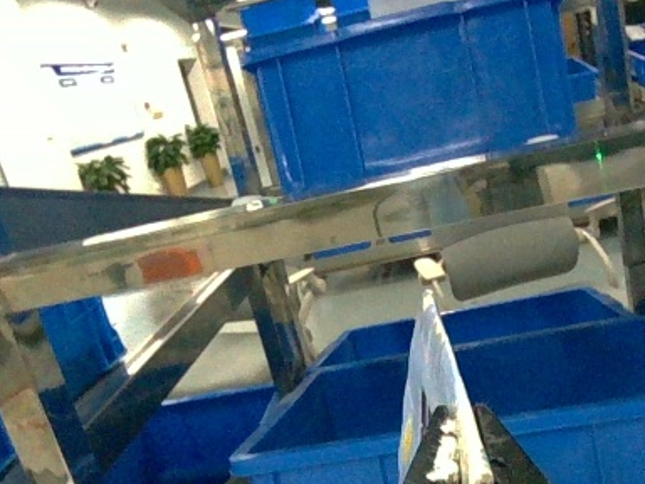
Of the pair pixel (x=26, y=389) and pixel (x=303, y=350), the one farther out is pixel (x=303, y=350).
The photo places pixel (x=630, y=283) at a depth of 1.125 m.
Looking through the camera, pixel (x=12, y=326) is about 0.532 m away.
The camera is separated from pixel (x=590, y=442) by 0.554 m.
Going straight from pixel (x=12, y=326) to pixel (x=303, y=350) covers 0.783 m.
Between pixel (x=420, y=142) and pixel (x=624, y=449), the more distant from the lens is pixel (x=420, y=142).
